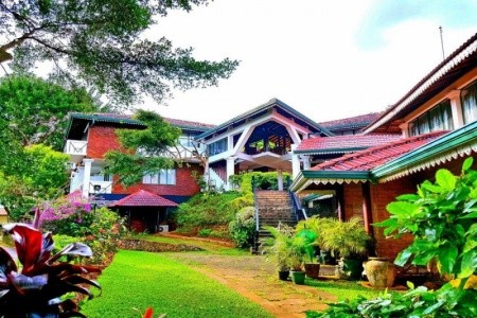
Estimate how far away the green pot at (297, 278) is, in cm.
689.1
